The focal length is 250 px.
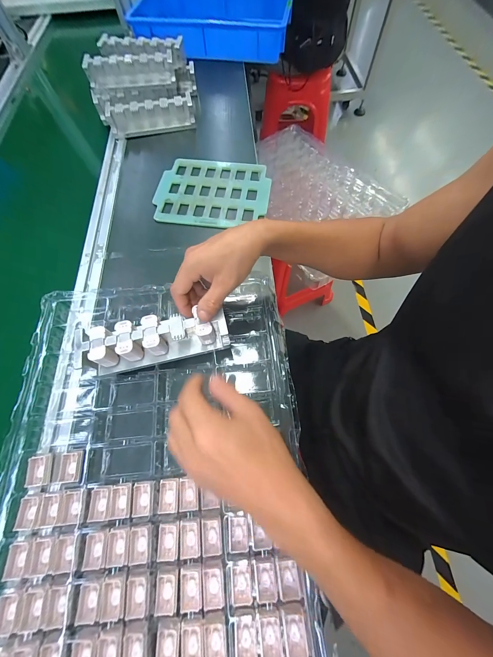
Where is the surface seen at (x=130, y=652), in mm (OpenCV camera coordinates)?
(-115, 322, 244)

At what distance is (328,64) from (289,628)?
1742 millimetres

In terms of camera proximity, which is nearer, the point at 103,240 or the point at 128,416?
the point at 128,416

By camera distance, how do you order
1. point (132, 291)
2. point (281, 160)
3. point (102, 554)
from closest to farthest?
point (102, 554), point (132, 291), point (281, 160)

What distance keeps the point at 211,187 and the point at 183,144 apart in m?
0.226

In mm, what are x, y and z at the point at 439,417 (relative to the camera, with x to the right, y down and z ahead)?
(197, 91, 250)

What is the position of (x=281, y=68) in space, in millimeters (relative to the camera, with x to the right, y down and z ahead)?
(159, -1177, 1113)

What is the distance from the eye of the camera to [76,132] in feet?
3.184

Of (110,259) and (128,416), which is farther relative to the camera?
(110,259)

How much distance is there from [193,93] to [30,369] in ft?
2.474

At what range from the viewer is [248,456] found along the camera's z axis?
0.187 metres

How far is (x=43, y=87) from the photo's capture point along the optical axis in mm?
828

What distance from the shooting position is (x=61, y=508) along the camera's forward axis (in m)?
0.291

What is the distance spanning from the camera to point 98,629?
248 mm

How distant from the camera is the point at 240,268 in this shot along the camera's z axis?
0.940 ft

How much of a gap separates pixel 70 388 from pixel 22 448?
0.082 m

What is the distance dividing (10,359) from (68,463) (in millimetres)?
872

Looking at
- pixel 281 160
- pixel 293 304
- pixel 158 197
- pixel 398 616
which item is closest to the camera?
pixel 398 616

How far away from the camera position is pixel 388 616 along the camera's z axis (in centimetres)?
17.2

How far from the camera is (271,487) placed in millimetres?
182

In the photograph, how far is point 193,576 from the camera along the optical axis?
0.267 meters

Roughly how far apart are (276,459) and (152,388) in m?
0.225

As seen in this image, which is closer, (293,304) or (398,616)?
(398,616)
